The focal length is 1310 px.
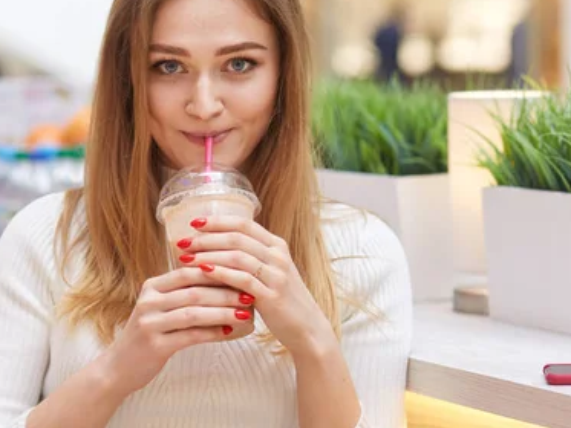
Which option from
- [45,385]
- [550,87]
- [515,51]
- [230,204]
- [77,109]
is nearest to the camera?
[230,204]

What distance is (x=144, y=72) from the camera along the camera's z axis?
1.84m

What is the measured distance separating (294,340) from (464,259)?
0.90 m

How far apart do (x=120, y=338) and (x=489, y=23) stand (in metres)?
8.70

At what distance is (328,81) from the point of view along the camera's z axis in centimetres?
303

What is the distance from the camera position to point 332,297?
1.88 meters

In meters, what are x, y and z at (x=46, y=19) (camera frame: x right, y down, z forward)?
(-1.55, -1.27, 8.43)

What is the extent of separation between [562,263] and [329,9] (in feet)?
33.6

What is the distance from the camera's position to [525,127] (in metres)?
2.11

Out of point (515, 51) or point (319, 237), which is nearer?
point (319, 237)

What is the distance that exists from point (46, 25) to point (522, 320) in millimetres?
6734

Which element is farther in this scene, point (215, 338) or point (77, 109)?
point (77, 109)

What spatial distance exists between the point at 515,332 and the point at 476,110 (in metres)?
0.46

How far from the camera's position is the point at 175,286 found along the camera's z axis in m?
1.58

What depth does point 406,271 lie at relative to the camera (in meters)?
2.00

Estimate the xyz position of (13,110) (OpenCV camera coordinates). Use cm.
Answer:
(-89, -34, 425)

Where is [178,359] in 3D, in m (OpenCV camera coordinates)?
(-0.15, 0.21, 1.87)

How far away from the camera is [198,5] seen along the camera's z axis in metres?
1.84

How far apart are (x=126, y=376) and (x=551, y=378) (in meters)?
0.55

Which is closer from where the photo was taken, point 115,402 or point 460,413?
point 115,402

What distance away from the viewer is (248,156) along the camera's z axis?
1980mm

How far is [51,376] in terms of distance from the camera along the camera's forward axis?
1.89 meters

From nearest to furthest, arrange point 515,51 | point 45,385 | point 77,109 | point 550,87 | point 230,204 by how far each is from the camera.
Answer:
point 230,204
point 45,385
point 550,87
point 77,109
point 515,51
